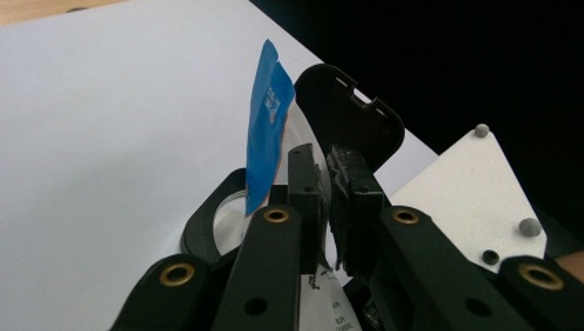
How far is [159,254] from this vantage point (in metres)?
0.23

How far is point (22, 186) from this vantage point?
212mm

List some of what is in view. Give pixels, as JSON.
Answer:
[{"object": "packet", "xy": [266, 130]}]

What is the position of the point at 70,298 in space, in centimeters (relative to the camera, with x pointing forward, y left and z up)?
(19.1, 14.2, -8.5)

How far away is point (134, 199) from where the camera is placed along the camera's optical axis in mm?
241

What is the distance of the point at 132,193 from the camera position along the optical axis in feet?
0.80

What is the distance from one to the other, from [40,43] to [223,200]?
0.26m

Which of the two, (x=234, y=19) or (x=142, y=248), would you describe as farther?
(x=234, y=19)

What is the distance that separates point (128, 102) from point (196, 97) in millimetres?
68

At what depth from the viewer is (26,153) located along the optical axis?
0.740 ft

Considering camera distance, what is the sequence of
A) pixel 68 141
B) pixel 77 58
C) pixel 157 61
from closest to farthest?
pixel 68 141 → pixel 77 58 → pixel 157 61

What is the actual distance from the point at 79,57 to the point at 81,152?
0.11 meters

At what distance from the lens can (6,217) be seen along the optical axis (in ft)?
0.65

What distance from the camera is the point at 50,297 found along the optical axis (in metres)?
0.19

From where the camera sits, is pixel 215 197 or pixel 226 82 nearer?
pixel 215 197

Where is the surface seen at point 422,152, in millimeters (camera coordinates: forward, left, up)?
(463, -202, 21)

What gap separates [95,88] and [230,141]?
0.442ft

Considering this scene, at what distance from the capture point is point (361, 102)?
176 millimetres
